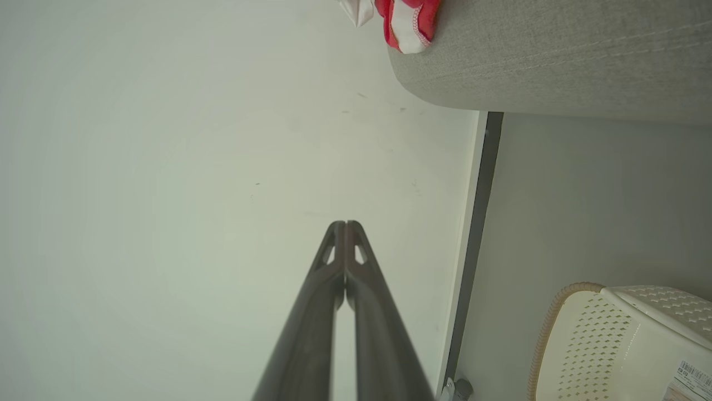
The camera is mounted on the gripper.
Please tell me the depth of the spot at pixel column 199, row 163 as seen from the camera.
About 23.0 in from the camera.

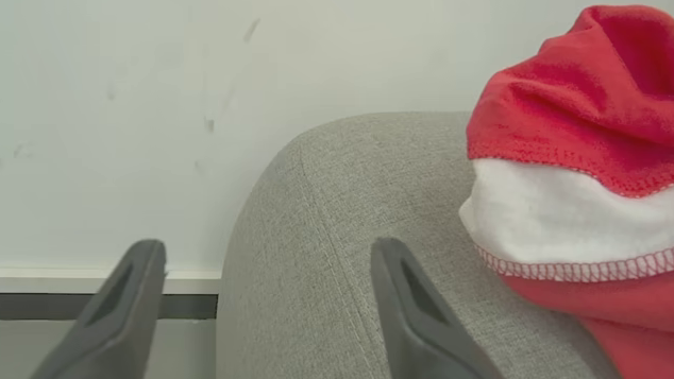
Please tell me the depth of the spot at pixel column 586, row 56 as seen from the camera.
About 7.7 in from the camera.

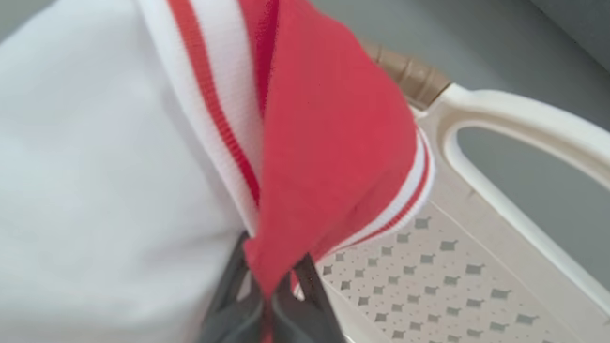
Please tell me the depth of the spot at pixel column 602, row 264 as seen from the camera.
About 12.8 in from the camera.

